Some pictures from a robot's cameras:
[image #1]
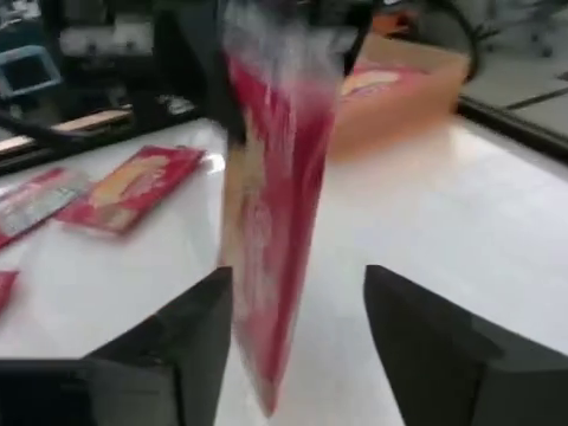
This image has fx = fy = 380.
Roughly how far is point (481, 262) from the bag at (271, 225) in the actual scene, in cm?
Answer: Roughly 20cm.
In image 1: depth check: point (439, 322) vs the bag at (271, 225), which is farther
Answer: Probably the bag at (271, 225).
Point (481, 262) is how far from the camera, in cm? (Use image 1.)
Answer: The camera is 29cm from point (481, 262).
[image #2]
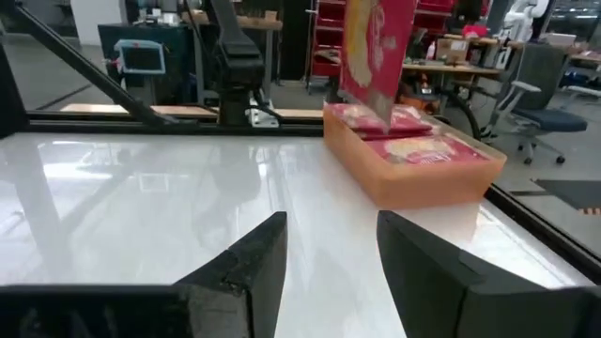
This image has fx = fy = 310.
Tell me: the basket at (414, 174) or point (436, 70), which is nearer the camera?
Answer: The nearer one is the basket at (414, 174).
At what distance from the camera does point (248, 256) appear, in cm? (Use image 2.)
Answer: Around 7cm.
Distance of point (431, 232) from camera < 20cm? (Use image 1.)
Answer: no
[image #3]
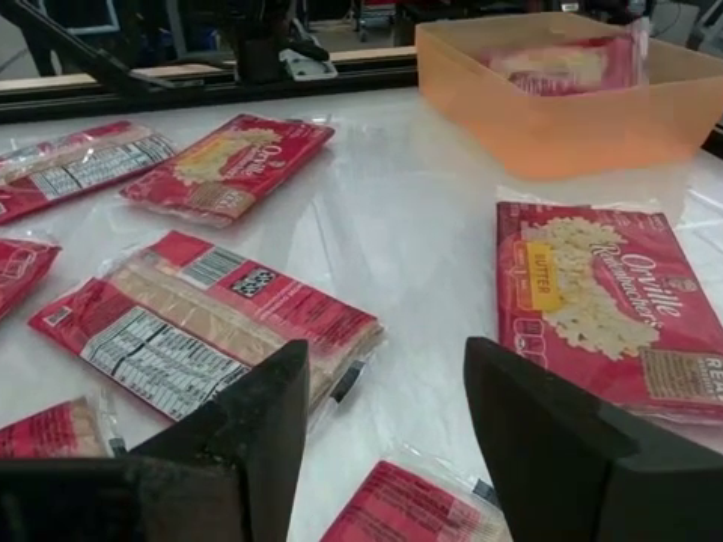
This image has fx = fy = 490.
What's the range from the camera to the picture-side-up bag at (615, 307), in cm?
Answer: I'd estimate 25cm.
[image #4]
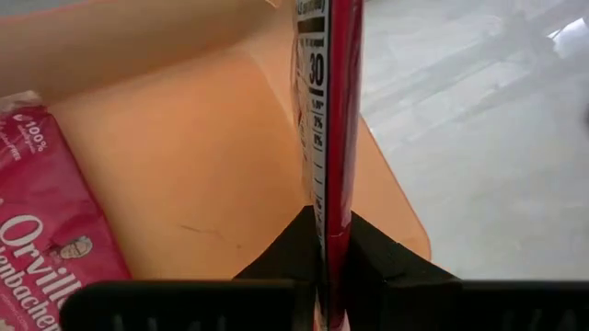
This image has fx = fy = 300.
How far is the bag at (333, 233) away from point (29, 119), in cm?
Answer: Somewhere around 16cm.
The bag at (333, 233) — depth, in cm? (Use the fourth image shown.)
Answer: 7cm.
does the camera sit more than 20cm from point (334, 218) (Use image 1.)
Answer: yes
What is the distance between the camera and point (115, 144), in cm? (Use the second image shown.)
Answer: Maybe 48cm.
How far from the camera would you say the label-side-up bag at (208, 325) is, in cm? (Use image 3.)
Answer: Close to 24cm.
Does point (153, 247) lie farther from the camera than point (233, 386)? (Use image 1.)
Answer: yes
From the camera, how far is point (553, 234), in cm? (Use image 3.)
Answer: It's about 30cm away.
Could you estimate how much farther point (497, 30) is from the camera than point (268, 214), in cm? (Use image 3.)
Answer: That's about 20cm.
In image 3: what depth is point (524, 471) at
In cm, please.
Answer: 8cm from the camera.
